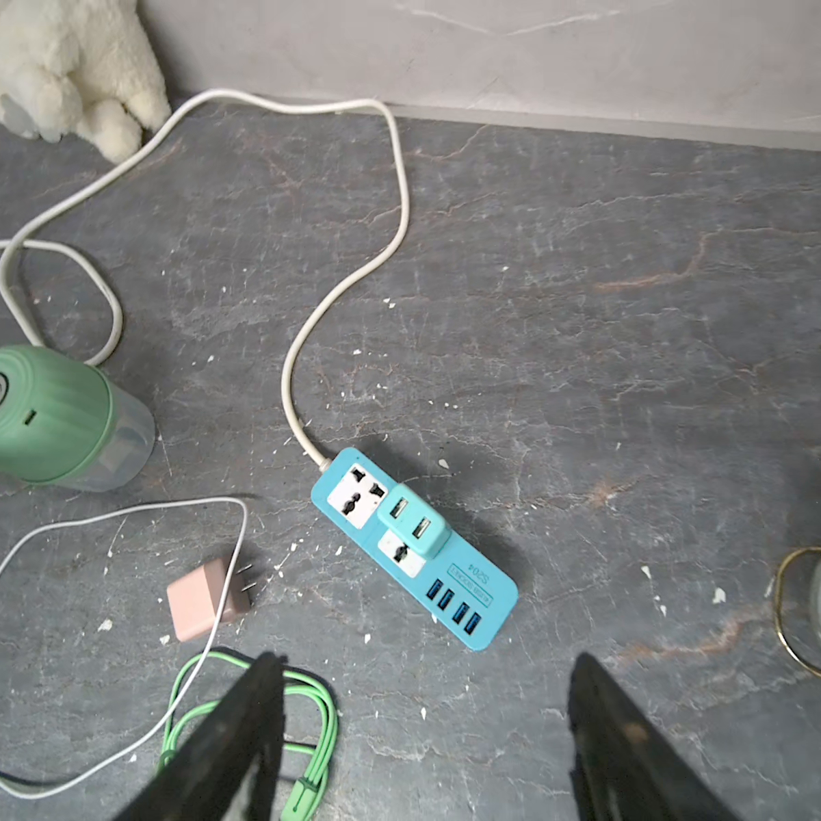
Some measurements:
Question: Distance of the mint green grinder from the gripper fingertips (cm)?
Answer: 32.7 cm

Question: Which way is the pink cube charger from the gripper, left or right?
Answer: Left

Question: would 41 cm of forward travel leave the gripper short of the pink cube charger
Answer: No

